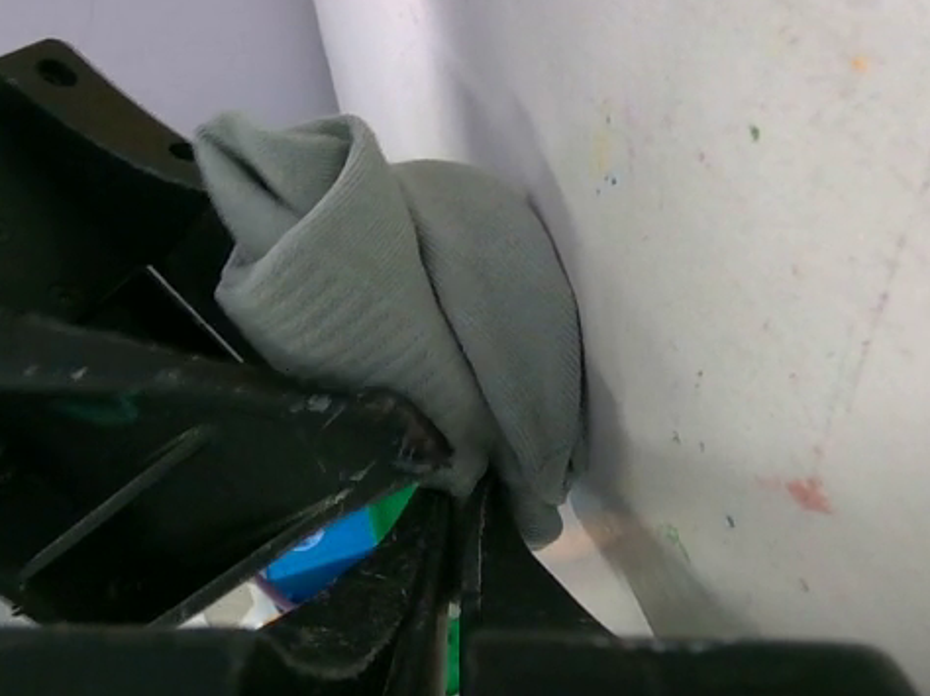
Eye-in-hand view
> How far must I push the gripper forward so the fingertips line up with the grey sock at (411,279) (cm)?
0.7 centimeters
> How far left/right must the TCP travel to sit in line with the grey sock at (411,279) (cm)?
0.7 centimeters left
